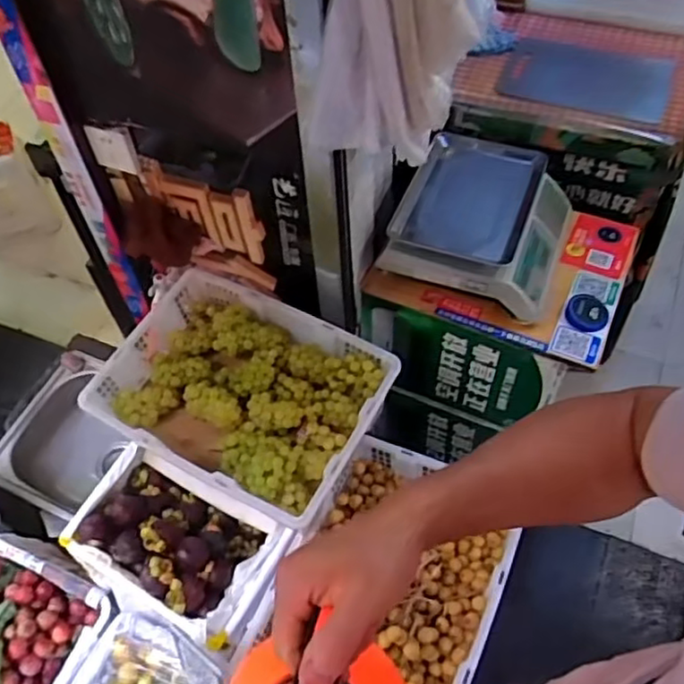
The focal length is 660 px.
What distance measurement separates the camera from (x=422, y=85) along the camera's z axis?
3.077 feet

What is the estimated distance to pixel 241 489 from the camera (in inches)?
42.83

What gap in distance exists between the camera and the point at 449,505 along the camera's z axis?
441mm

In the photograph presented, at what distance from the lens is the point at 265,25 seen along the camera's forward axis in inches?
34.89

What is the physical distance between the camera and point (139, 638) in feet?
3.85

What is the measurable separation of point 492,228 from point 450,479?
943 mm

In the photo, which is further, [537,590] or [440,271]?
[537,590]

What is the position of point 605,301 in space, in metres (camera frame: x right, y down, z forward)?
(0.518, -0.080, 1.306)

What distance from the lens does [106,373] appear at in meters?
1.26

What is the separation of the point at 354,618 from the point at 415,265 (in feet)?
3.09

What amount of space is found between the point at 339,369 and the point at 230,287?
30.7 cm

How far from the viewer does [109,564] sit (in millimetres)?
1206

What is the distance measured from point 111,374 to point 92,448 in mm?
498

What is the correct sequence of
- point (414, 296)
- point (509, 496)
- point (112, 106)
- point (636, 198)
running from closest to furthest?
point (509, 496), point (112, 106), point (414, 296), point (636, 198)

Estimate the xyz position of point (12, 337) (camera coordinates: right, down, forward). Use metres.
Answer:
(-1.061, -0.013, 2.142)

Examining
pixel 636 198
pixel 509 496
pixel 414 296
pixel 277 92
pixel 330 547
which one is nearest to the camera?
pixel 330 547

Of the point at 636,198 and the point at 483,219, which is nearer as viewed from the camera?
the point at 483,219

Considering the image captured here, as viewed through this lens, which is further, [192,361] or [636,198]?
[636,198]

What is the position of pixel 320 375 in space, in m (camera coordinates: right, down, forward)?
(-0.039, 0.063, 1.240)

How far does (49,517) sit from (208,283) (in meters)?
0.65

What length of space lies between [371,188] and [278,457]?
1.669 ft

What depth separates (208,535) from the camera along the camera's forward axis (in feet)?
4.05

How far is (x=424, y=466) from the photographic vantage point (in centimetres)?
126.4
